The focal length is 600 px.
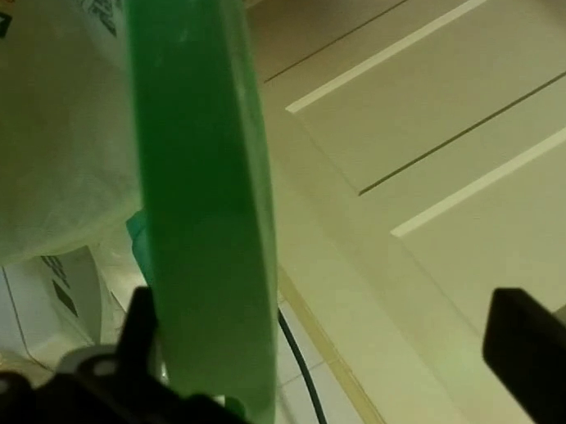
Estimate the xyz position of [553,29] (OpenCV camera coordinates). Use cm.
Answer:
(49.1, -33.5, 120.1)

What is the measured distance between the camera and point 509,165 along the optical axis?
105.6 centimetres

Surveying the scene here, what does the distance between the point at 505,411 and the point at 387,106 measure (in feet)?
1.94

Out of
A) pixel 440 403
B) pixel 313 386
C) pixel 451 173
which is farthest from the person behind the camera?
pixel 451 173

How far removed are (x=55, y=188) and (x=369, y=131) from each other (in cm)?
84.2

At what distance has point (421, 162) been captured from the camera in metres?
1.09

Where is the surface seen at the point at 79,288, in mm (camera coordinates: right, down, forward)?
(-168, 63, 478)

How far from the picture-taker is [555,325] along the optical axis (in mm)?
141

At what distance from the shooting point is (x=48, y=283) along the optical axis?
1.379 ft

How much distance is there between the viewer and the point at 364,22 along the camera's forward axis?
51.95 inches

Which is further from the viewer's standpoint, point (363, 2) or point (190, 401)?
point (363, 2)

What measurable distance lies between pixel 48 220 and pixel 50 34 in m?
0.13

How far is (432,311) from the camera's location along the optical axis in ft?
3.04

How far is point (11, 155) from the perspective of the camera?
38.3 centimetres

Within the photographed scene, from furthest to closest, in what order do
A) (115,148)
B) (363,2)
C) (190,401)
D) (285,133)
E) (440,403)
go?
(363,2), (285,133), (440,403), (115,148), (190,401)

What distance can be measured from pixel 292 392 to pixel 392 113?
608 millimetres

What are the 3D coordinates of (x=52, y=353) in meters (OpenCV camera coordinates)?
(-0.156, 0.096, 0.388)

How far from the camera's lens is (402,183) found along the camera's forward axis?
42.20 inches

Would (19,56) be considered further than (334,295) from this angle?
No

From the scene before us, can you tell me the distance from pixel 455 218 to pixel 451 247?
57 mm

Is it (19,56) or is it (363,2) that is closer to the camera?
(19,56)

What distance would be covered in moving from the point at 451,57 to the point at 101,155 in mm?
975

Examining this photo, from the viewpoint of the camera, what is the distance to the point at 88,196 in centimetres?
37.5
